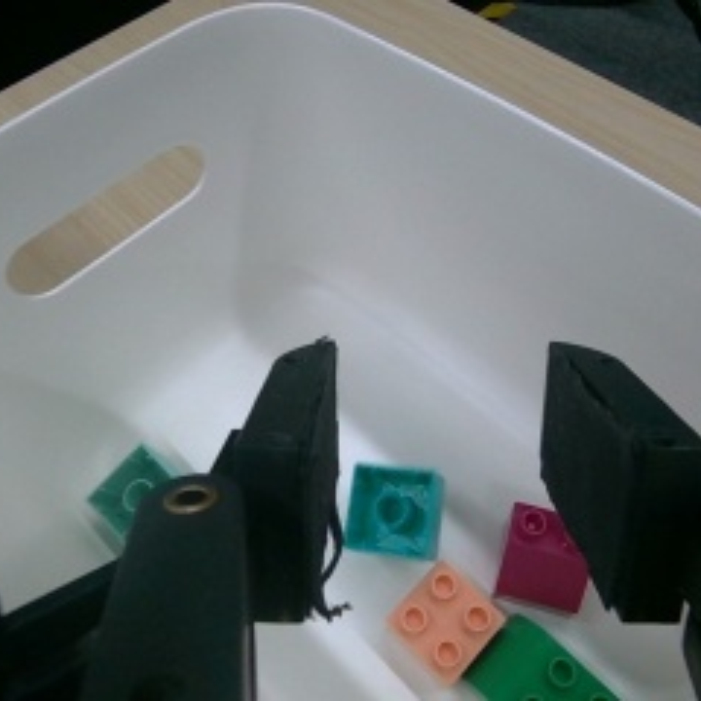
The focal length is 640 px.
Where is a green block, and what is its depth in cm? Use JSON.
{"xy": [106, 503], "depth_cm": 25.2}
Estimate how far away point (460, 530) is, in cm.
26.4
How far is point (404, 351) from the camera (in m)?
0.31
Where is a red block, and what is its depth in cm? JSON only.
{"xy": [544, 576], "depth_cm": 23.2}
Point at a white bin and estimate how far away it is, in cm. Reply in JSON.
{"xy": [404, 226], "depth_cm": 25.8}
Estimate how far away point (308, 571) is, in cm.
7.5
